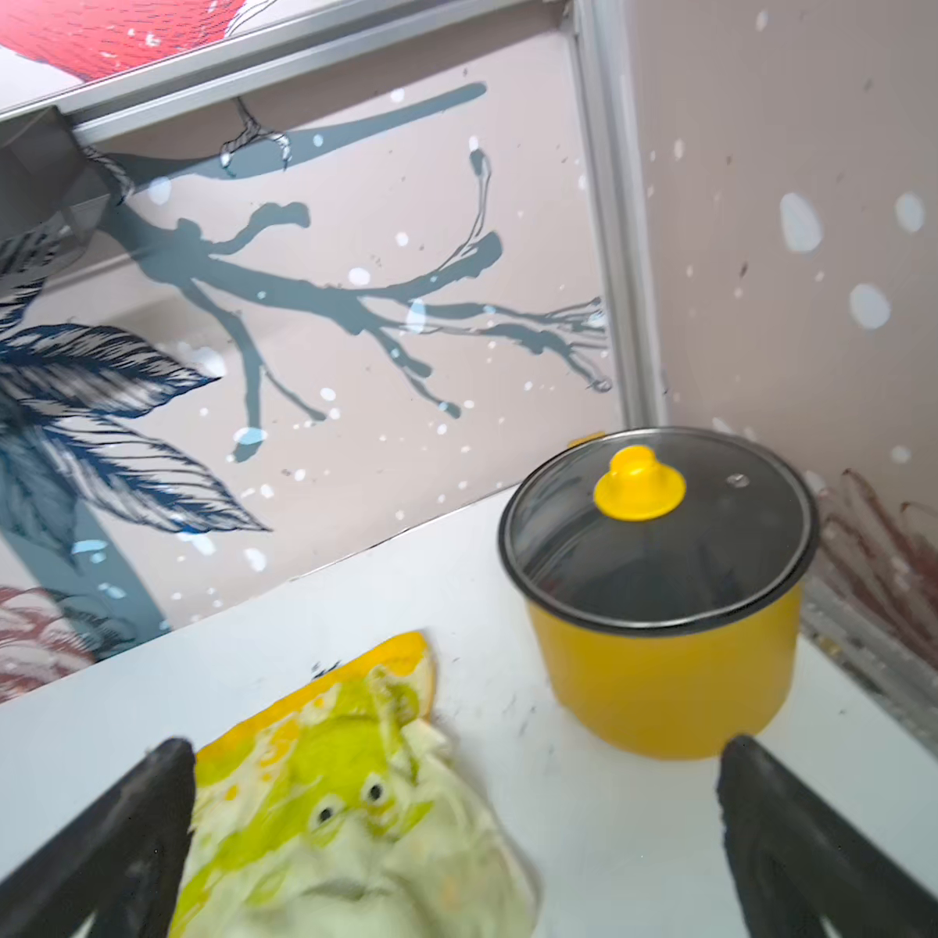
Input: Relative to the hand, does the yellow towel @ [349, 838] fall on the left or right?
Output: left
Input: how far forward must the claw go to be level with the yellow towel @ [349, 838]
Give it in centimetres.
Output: about 12.9 cm
